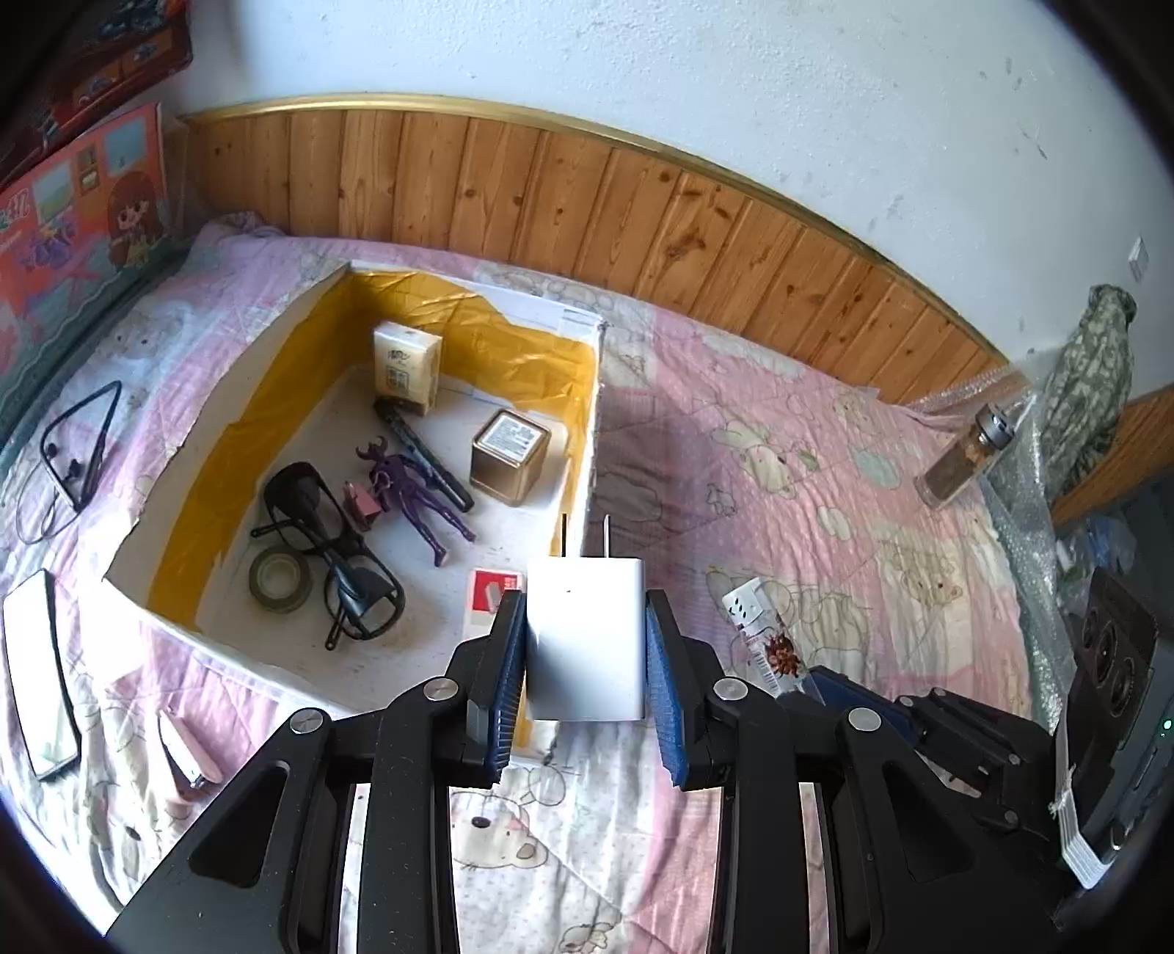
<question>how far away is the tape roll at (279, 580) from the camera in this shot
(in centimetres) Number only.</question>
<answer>25.6</answer>
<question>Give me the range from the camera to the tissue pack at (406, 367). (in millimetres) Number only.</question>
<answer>339</answer>
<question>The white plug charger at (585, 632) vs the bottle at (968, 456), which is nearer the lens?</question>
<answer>white plug charger</answer>
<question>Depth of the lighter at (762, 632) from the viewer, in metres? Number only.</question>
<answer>0.161</answer>
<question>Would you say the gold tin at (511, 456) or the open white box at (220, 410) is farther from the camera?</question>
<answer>gold tin</answer>
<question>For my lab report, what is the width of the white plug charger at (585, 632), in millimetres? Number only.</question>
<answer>29</answer>
